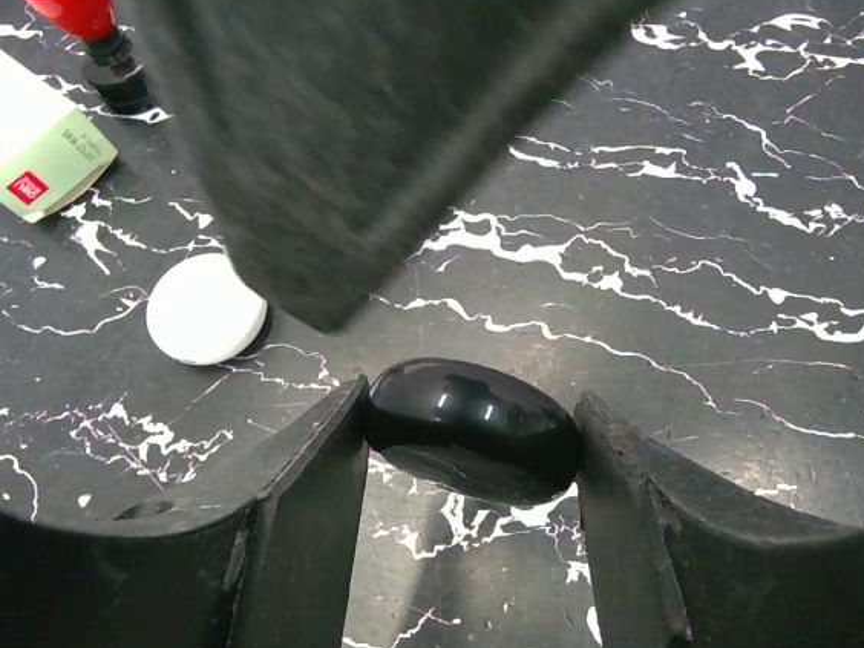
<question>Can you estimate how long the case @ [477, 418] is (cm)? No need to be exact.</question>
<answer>5 cm</answer>
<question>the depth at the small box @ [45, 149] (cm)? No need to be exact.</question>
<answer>27 cm</answer>
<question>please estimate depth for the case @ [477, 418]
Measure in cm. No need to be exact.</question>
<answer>11 cm</answer>
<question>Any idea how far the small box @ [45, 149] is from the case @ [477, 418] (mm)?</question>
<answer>277 mm</answer>
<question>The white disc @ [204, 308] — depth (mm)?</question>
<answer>251 mm</answer>
